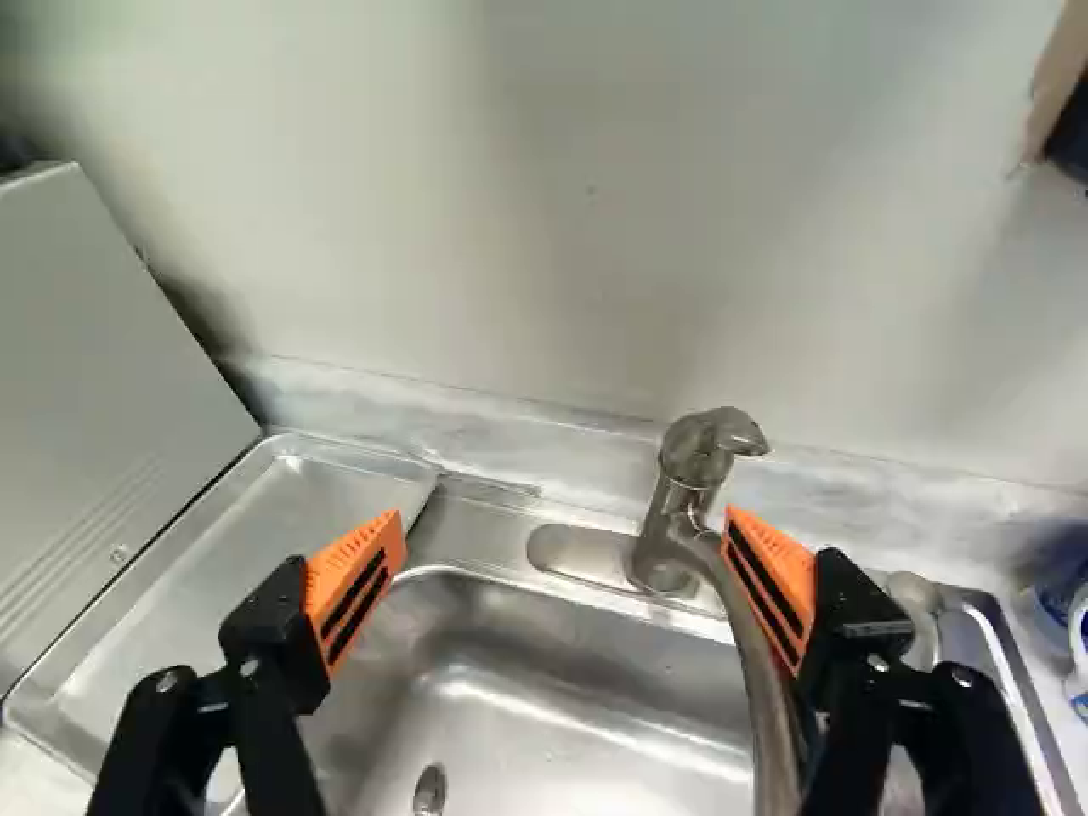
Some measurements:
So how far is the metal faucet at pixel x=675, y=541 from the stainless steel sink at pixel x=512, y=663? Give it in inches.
12.0 inches
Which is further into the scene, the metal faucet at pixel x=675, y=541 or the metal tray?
the metal tray
